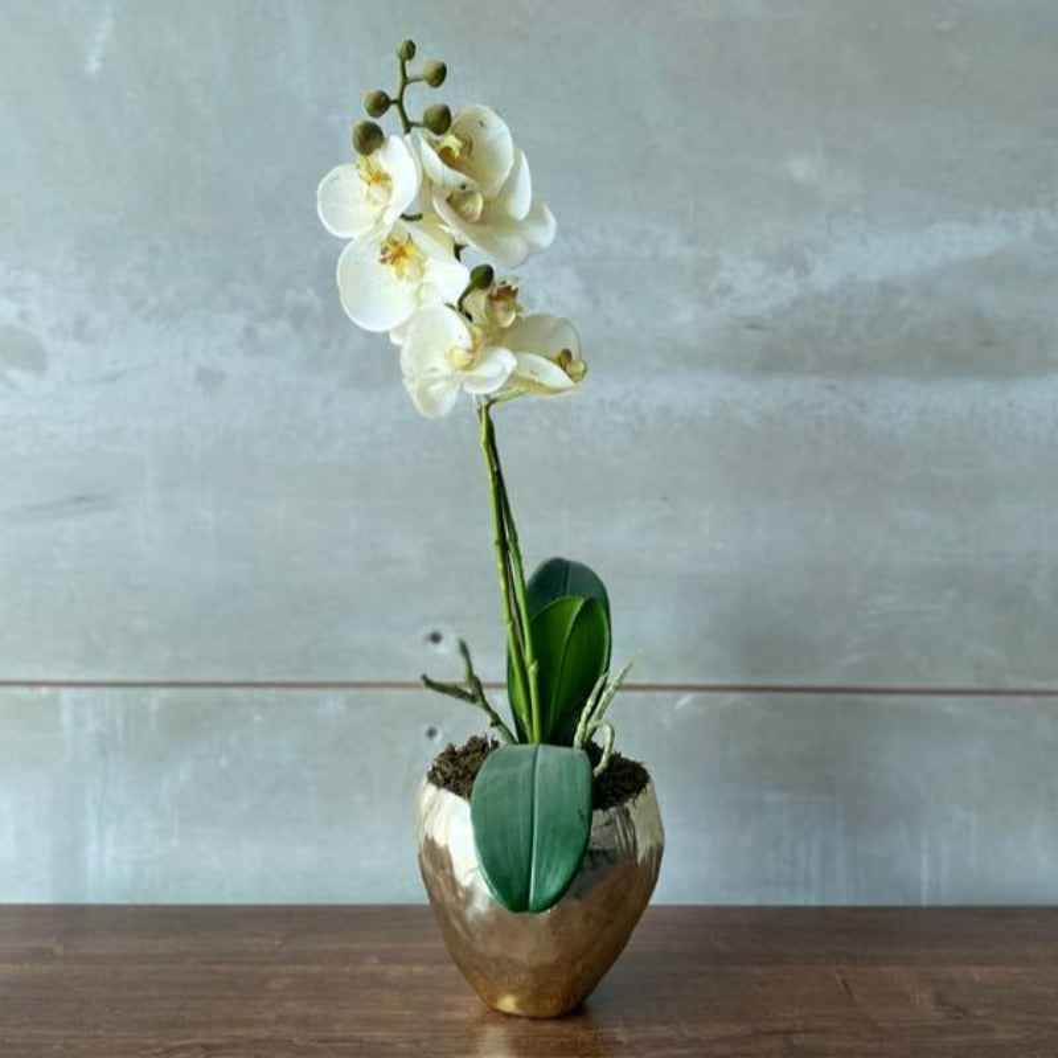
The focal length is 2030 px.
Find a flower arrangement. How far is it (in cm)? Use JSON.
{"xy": [489, 364], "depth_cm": 101.0}
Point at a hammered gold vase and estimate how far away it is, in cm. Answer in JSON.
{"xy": [553, 934], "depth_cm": 103.8}
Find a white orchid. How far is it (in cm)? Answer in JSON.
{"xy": [430, 241], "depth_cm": 100.4}
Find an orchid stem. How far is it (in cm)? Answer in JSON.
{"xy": [507, 582], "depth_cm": 106.1}
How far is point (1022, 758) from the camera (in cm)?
125.4
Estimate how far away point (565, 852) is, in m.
0.982
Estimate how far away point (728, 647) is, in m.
1.246
